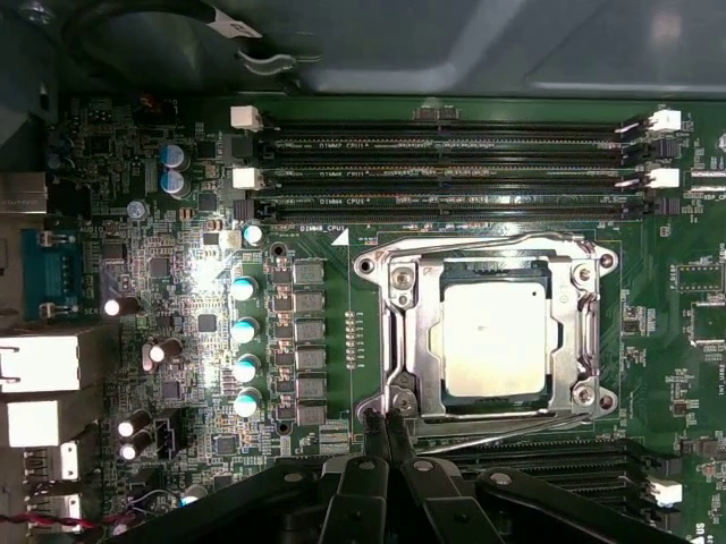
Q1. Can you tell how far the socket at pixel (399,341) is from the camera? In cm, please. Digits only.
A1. 16.8

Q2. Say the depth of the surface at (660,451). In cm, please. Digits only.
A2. 18.3

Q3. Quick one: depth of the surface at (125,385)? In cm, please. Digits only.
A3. 16.6

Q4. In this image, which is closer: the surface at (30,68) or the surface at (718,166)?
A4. surface at (30,68)

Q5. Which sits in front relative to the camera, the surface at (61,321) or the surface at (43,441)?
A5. surface at (43,441)

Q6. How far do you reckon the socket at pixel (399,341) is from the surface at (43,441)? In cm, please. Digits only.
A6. 11.9

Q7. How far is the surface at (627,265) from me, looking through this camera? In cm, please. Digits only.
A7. 17.9

